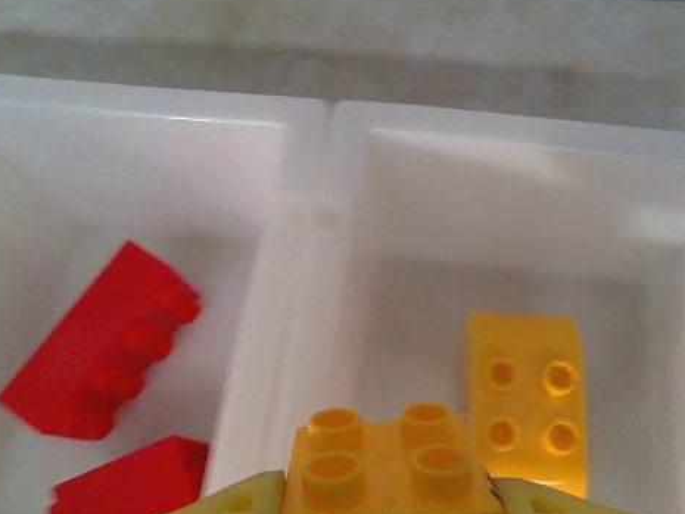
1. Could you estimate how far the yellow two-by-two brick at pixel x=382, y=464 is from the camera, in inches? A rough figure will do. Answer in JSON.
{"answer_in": 3}
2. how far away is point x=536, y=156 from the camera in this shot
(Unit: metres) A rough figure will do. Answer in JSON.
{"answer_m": 0.15}
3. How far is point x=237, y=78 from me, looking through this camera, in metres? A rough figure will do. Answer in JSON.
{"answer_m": 0.26}
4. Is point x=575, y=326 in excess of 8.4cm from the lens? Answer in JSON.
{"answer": true}
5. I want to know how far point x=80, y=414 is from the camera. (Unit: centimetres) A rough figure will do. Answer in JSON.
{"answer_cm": 18}
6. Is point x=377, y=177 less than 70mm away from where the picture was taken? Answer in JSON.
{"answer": false}
